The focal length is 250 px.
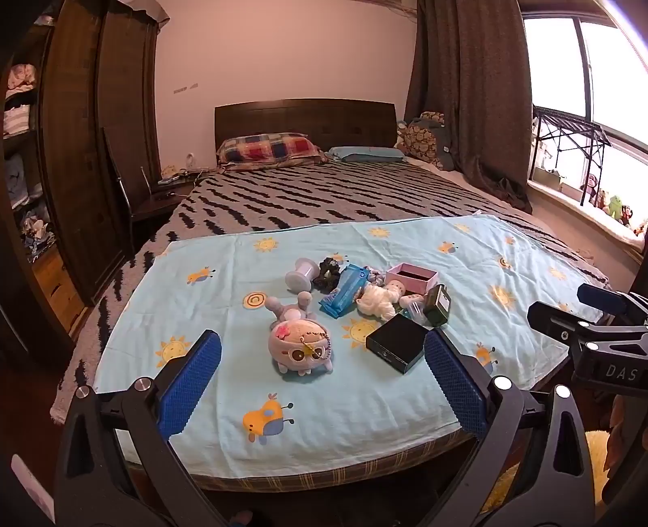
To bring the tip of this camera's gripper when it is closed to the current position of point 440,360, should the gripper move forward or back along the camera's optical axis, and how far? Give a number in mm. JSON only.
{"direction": "back", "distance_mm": 39}

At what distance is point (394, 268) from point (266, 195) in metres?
0.730

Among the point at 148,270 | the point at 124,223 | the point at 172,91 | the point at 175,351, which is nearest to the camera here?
the point at 175,351

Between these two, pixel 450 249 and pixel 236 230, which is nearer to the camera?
pixel 450 249

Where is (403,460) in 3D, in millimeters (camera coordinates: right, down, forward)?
(103, 259, 235)

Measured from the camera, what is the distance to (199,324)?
36.0cm

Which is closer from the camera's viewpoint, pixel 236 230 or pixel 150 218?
pixel 236 230

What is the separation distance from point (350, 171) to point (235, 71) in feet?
4.243

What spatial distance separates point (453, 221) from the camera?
0.731 m

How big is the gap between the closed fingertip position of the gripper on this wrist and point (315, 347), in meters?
0.158

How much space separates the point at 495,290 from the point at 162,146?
7.554 ft

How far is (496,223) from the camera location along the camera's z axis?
736 millimetres

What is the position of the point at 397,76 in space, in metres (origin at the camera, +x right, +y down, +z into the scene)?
(0.635, -1.612, 1.677)

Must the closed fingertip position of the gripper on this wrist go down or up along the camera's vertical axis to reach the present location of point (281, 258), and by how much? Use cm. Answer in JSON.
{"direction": "up", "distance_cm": 4.0}

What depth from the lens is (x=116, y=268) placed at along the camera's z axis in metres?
1.128

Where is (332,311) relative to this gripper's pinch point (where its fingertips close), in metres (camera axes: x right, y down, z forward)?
(0.013, 0.045, 0.256)

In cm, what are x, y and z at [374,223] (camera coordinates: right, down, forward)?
(14.2, -10.7, 69.6)

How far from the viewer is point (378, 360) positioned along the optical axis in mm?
305

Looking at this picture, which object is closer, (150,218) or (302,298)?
(302,298)

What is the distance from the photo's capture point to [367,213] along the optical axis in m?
0.769

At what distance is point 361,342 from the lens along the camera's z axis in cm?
33.6

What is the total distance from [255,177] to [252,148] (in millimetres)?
256

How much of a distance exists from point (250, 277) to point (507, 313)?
490 millimetres

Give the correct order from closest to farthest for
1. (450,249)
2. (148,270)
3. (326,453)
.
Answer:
(326,453) → (148,270) → (450,249)

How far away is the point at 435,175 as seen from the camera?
4.580 feet

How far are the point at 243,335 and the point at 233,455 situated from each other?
0.180 metres

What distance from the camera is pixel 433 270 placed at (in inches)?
17.39
